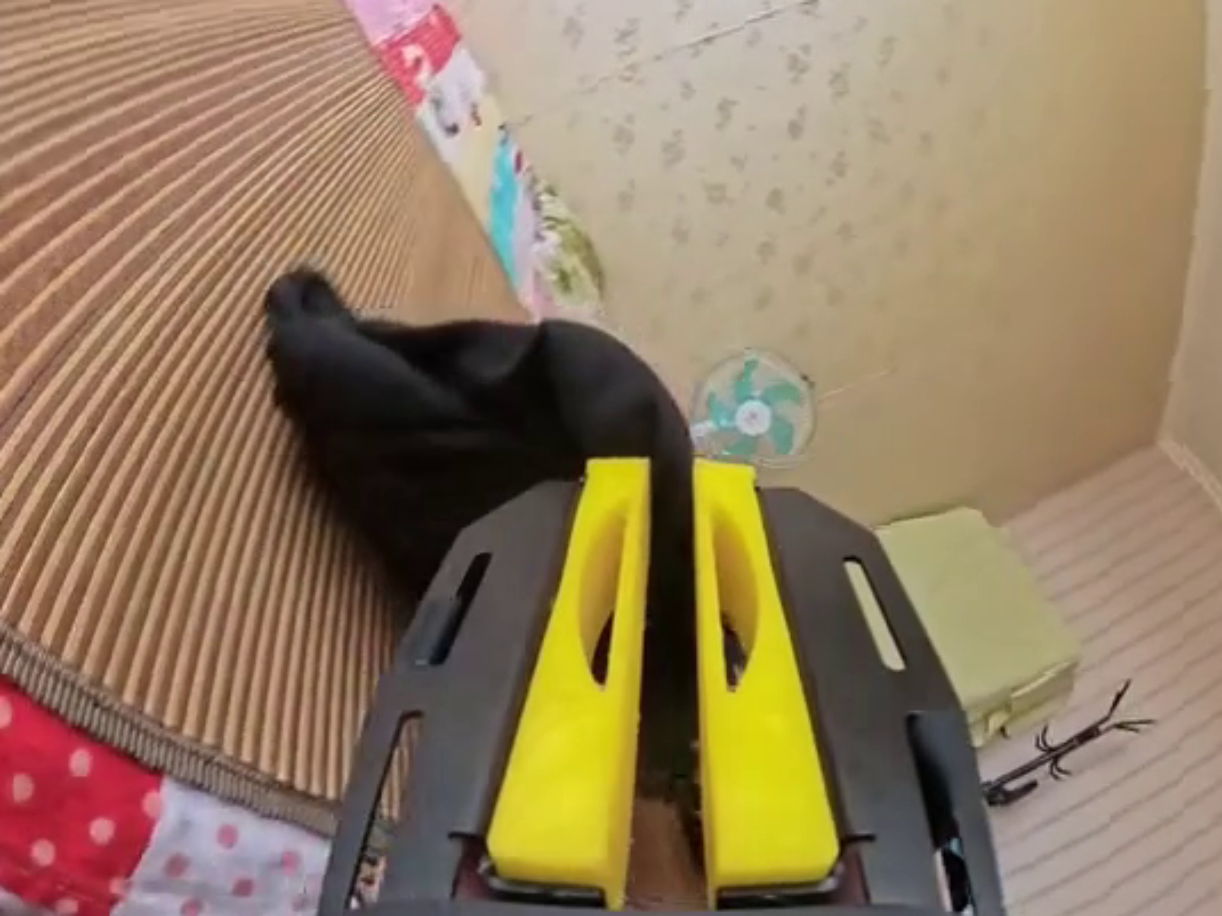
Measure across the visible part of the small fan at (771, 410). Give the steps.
Physical size ≈ 35.5 cm
Edges: (698, 397), (815, 418)
Size in the image = √((815 − 698)² + (418 − 397)²) = 119 px
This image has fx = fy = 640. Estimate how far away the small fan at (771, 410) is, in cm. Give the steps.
Distance = focal length × physical size / size in the image = 640 × 35.5 / 119 = 190.9 cm
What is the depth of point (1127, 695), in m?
2.33
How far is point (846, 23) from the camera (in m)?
1.44
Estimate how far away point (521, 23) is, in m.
1.31
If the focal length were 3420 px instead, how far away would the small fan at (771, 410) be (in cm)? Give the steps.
Distance = focal length × physical size / size in the image = 3420 × 35.5 / 119 = 1020.3 cm
